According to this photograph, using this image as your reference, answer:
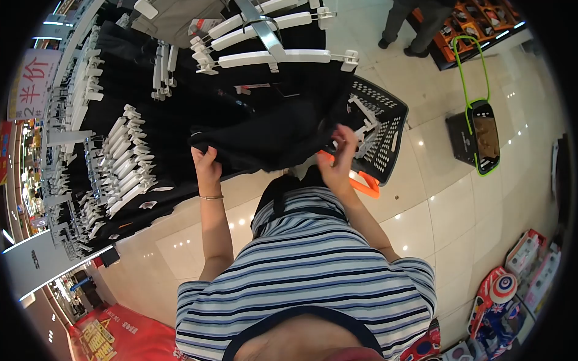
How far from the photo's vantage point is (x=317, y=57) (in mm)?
261

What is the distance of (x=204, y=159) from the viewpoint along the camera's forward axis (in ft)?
1.002

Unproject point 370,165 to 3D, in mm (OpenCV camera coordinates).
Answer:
(481, -87, 1040)

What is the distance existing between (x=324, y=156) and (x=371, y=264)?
0.193 metres

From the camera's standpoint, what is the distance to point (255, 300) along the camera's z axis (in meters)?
0.193

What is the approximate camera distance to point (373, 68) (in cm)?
122.5

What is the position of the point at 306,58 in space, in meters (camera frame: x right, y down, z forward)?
(0.029, -0.201, 0.263)

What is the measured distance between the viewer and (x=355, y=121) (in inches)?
44.06

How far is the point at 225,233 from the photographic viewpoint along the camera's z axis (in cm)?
41.6

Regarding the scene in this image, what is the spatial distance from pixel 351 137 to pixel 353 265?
221 mm

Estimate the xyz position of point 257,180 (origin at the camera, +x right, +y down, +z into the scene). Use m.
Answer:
(-0.267, 0.003, 1.569)

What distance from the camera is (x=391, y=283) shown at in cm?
18.5

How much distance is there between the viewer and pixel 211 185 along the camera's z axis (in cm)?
35.7

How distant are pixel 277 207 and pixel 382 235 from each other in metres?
0.270

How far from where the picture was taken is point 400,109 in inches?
32.61

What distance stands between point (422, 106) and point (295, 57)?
148.6 centimetres

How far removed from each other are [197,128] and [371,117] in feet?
3.703
